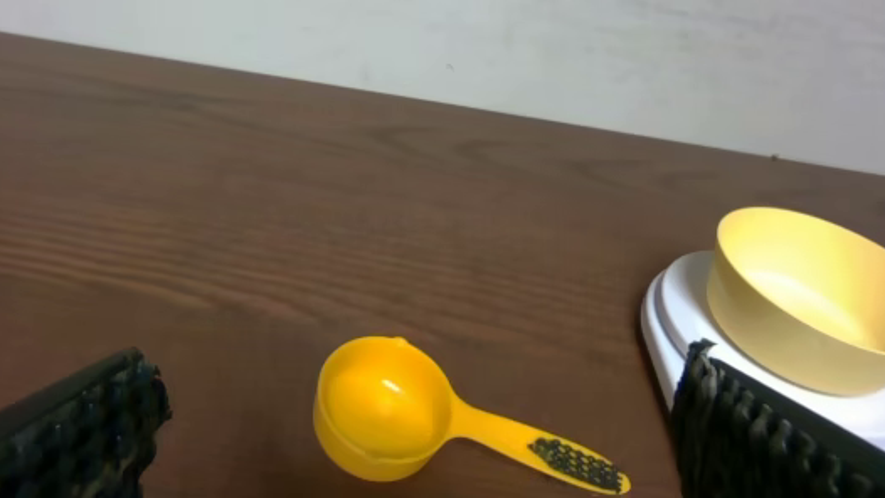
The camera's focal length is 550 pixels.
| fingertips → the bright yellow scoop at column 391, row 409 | 18.6 centimeters |
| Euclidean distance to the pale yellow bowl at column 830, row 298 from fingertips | 34.3 centimeters |
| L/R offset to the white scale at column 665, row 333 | right by 14.3 centimeters |
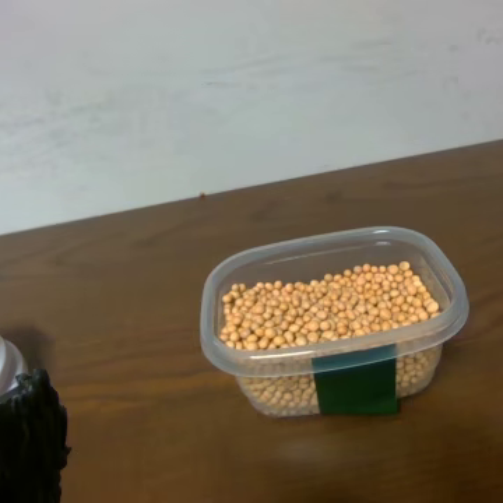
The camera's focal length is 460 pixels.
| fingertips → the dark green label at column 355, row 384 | 17.9 centimeters |
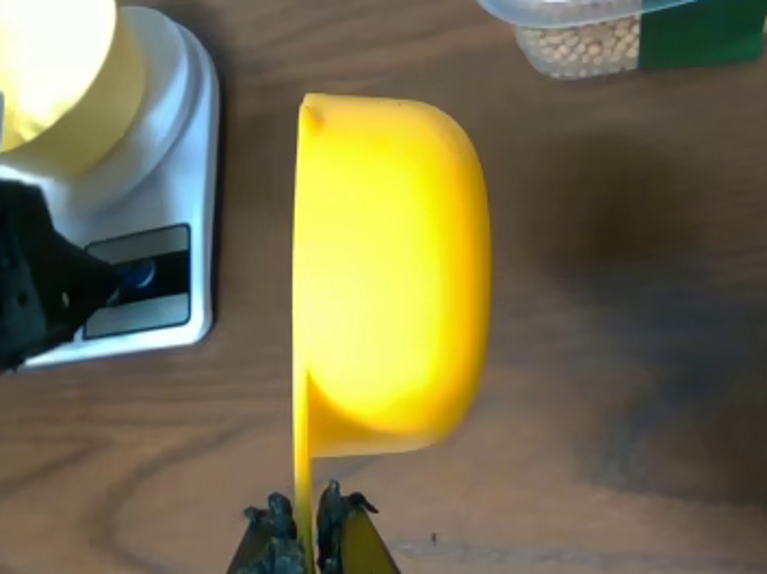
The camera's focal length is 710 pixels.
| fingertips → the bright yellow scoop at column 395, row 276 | 4.3 centimeters |
